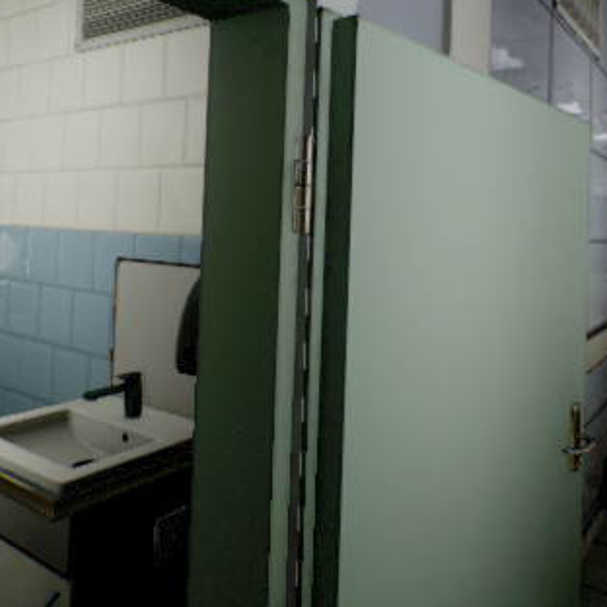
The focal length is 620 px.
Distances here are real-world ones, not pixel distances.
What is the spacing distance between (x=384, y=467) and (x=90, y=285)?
1.65 m

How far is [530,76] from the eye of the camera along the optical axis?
2.32 meters

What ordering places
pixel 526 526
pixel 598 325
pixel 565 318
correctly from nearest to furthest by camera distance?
pixel 526 526, pixel 565 318, pixel 598 325

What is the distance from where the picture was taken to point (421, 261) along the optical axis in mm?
1352

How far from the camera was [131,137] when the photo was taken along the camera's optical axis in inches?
92.1

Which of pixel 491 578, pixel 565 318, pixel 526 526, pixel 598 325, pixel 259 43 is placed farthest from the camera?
pixel 598 325

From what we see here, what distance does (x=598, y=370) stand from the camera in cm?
370

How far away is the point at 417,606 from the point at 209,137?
3.60ft

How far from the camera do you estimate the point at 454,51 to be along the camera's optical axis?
5.37 feet

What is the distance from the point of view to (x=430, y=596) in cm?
152

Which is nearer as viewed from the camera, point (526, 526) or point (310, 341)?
point (310, 341)

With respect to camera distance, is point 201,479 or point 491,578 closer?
point 201,479

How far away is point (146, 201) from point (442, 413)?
138cm

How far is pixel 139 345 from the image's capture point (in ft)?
7.76

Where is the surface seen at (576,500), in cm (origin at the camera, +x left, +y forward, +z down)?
(-94, 231, 65)

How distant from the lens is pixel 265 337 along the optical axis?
1.18 meters

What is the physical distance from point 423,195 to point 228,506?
738 millimetres

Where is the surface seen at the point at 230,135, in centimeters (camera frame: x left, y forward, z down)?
(14, 119, -34)

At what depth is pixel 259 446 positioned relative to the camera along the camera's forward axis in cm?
121

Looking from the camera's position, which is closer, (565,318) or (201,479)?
(201,479)

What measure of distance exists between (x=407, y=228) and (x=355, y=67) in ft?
1.18

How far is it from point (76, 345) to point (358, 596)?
1.73 meters

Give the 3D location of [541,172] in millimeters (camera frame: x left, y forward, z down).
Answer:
(-718, 1850, -408)
